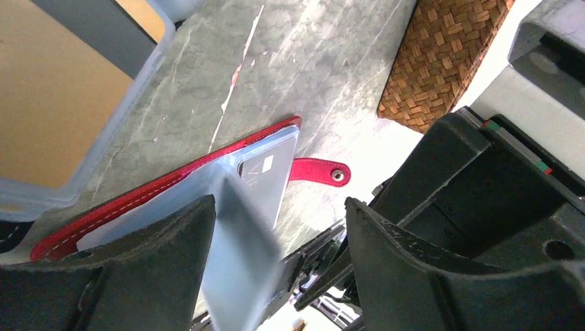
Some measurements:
Camera-to-pixel (265,19) range? Round it. Spell it out.
fourteen centimetres
Quick one: how much further out is pixel (514,206) than pixel (147,318)? Round it. Spell it out.
four centimetres
Depth order question: does pixel (372,80) come after pixel (549,181) going away from the camera? Yes or no?
yes
Where along the depth axis is pixel (370,225), counting from the camera? Round it. Spell it out.
ten centimetres
Distance between pixel (549,181) and pixel (167,131) please
Round it. Spell it out.
fifteen centimetres
Between pixel (265,19) and pixel (370,225), how far is it? Round it. Spell it out.
ten centimetres
